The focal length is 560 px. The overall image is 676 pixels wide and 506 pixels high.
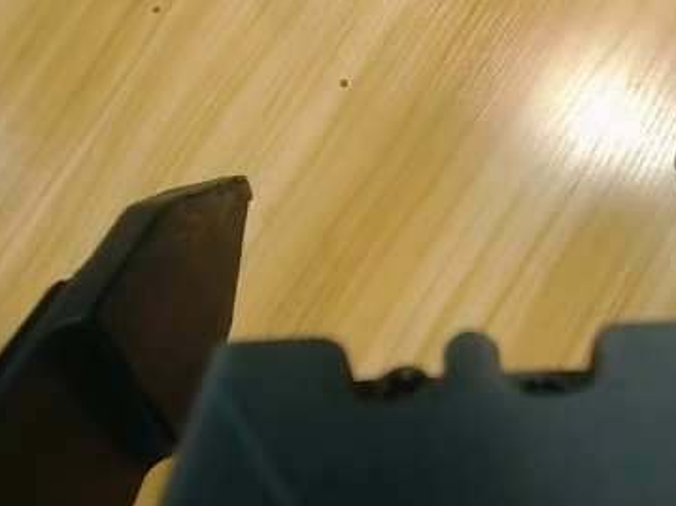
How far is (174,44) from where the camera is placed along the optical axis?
0.291 metres

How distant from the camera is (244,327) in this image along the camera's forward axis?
0.926ft

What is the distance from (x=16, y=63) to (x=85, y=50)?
3.5cm

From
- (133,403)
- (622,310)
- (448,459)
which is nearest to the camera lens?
(448,459)

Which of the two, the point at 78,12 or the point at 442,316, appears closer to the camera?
the point at 442,316

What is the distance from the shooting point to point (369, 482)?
0.153 ft

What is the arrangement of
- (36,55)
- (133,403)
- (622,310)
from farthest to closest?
(36,55) > (622,310) > (133,403)

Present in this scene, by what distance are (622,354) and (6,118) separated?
1.060ft

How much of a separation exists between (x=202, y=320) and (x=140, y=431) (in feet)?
0.069

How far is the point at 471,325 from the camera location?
10.35 inches

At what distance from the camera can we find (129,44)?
0.295m

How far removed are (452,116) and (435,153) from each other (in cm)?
2.1

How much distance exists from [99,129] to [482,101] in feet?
0.610

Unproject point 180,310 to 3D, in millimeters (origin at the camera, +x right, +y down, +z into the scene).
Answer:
(-25, 9, 101)

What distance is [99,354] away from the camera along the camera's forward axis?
0.084m

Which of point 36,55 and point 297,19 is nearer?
point 297,19

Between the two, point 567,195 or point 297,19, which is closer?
point 567,195

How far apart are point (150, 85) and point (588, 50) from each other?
0.708 ft

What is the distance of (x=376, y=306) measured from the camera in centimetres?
27.1

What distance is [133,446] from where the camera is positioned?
94 millimetres

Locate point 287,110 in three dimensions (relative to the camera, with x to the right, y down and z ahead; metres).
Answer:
(-0.024, -0.070, 0.281)

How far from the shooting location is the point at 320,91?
0.912 feet

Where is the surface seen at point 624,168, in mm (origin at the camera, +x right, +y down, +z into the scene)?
(138, -40, 250)
